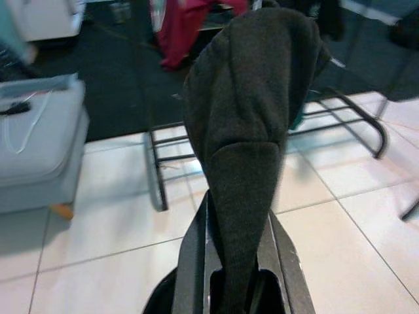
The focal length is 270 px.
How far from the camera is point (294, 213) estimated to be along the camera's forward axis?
93.1 centimetres

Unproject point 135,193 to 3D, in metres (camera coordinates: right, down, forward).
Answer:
(-0.285, 0.138, 0.989)

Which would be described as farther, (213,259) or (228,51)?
(228,51)

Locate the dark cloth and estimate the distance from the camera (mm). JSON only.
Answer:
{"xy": [252, 118], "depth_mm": 94}

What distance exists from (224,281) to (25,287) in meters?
0.925

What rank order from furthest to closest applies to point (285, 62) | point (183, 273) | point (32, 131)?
point (32, 131)
point (285, 62)
point (183, 273)

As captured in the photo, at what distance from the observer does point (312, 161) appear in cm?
112.8

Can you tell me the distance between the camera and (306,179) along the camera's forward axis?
1.053 m

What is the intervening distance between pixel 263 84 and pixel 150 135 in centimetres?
93.3

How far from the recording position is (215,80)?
111 mm

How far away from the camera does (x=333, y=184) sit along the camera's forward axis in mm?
1030

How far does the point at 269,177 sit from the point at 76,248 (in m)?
0.915

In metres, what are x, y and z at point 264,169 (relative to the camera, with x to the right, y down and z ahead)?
(0.015, 0.004, 0.077)

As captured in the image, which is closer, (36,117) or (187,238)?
(187,238)

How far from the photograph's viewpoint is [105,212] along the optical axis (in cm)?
92.0

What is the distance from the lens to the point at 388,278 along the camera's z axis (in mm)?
760

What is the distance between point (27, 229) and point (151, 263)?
42.6 cm

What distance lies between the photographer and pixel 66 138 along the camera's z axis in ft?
2.620
